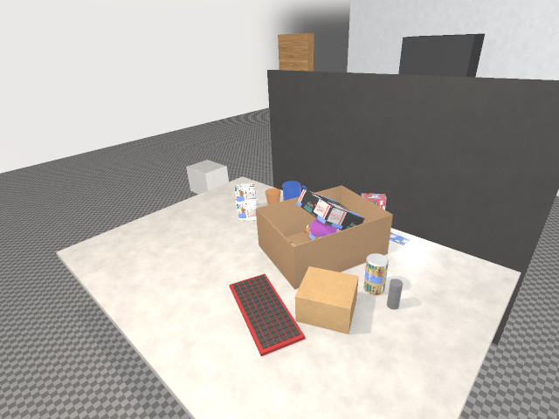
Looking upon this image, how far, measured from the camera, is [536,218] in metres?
1.255

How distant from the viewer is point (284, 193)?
156.1cm

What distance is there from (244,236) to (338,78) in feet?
2.957

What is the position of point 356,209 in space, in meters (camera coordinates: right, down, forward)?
(0.315, -0.002, 1.330)

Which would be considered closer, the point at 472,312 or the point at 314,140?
the point at 472,312

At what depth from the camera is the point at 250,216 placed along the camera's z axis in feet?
4.906

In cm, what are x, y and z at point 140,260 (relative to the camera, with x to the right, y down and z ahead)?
(-53.9, 19.8, 126.4)

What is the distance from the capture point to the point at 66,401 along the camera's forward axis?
140.4cm

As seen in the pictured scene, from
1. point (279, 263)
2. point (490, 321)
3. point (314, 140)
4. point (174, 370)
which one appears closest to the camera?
point (174, 370)

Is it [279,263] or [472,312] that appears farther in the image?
[279,263]

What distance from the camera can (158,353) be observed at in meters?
0.884

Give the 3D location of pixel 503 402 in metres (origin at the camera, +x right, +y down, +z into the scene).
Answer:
(0.904, 0.780, 1.317)

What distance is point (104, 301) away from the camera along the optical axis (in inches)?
42.15

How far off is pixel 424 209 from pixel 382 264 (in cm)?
70.2

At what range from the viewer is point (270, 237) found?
1173mm

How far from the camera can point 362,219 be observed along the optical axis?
115.0 cm

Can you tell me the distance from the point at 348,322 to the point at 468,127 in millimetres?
942

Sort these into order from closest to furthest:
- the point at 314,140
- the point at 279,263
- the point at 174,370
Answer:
the point at 174,370 < the point at 279,263 < the point at 314,140

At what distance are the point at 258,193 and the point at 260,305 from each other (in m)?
0.851

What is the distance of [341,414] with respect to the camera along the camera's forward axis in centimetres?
72.1

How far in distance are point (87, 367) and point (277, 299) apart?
44.94 inches

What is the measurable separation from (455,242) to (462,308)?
24.15 inches

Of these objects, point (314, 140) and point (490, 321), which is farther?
point (314, 140)
